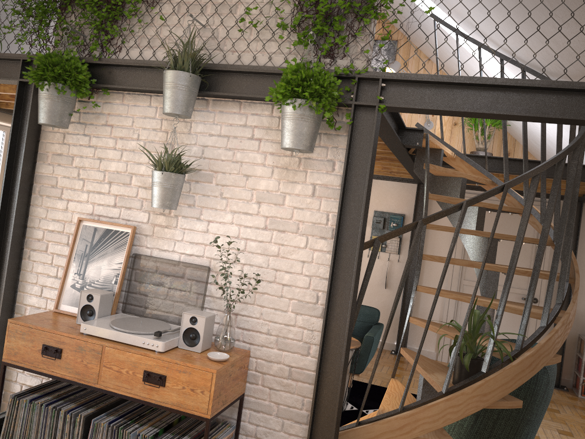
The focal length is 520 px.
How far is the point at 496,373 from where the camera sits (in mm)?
2839

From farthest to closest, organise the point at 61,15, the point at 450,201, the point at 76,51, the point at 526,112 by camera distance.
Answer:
the point at 450,201 > the point at 61,15 > the point at 76,51 > the point at 526,112

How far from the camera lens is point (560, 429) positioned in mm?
5140

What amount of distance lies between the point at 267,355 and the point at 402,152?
216 centimetres

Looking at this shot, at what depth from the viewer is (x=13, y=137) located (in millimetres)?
3394

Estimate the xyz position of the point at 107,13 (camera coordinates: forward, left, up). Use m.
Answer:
(3.20, 1.15, 1.27)

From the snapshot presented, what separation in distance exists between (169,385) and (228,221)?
931mm

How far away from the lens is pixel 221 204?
9.90 feet

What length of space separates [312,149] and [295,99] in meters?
0.27

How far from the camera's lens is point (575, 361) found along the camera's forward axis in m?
6.68

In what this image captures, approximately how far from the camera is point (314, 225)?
2847mm

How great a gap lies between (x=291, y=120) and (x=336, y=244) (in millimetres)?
683

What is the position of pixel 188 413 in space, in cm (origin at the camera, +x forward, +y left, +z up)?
(254, 50, -93)

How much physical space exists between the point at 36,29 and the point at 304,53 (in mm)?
1849

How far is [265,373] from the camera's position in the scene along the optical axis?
291 centimetres

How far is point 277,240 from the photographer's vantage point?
291 centimetres

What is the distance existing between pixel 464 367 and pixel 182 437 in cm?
159

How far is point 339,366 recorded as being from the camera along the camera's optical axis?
275 centimetres

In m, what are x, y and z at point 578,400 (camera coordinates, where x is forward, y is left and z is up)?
(6.19, -3.35, -2.12)

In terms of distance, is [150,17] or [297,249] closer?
[297,249]

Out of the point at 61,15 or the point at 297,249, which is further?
the point at 61,15

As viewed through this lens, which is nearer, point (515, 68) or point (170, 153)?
point (170, 153)

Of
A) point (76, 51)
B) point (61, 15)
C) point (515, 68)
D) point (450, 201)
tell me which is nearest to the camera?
point (76, 51)
